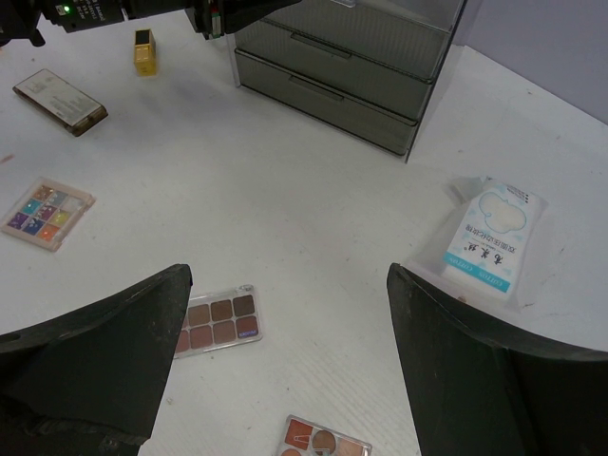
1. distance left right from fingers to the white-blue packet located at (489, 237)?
right: 17.9 centimeters
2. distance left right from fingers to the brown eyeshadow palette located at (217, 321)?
left: 7.5 centimeters
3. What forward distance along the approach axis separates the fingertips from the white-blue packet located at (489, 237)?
13.6 centimeters
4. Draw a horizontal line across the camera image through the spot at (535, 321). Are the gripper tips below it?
no
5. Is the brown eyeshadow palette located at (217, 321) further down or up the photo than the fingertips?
down
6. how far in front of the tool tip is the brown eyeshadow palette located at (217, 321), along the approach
7.2 centimeters
